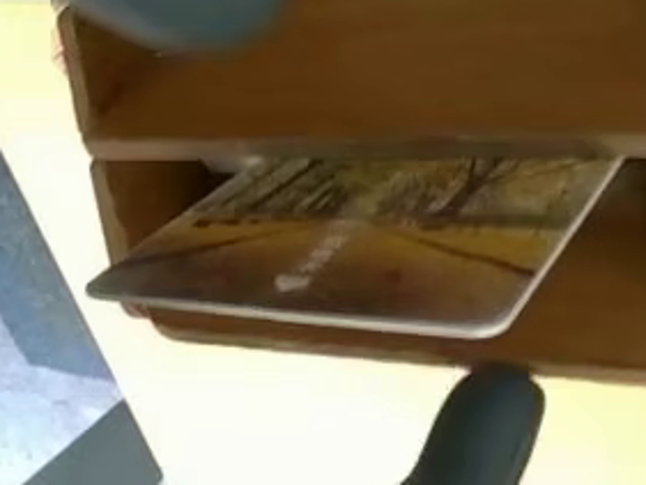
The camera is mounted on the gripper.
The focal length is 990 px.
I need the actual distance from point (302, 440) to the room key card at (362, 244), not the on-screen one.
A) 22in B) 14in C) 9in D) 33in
B) 14in
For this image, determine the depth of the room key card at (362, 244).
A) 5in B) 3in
A) 5in
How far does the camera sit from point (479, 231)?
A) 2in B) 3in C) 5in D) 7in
C) 5in
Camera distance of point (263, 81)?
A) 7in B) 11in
A) 7in
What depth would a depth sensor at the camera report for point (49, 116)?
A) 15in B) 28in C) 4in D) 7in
A) 15in
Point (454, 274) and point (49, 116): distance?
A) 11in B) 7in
A) 11in
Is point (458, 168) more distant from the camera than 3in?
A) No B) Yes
B) Yes
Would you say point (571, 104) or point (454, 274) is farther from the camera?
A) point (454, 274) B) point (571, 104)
B) point (571, 104)
